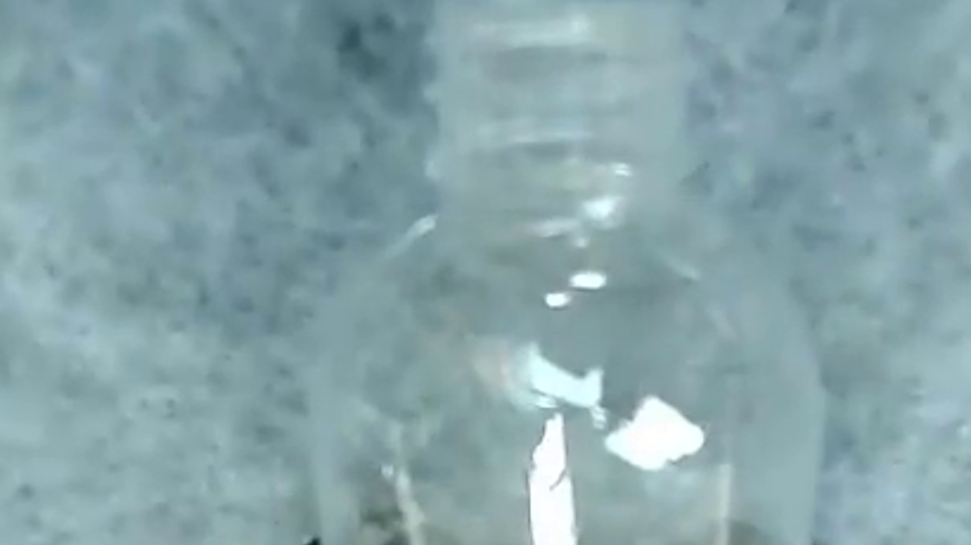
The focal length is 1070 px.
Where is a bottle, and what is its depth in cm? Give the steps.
Position in the image: (567, 392)
Opposite edges: (313, 450), (820, 450)
Apparent size = 820 - 313 = 507 px
True size: about 5.3 cm
Depth = focal length * true size / apparent size = 1070 * 5.3 / 507 = 11.2 cm
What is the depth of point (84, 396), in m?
0.12
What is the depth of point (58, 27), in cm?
10.0
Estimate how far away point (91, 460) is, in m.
0.12
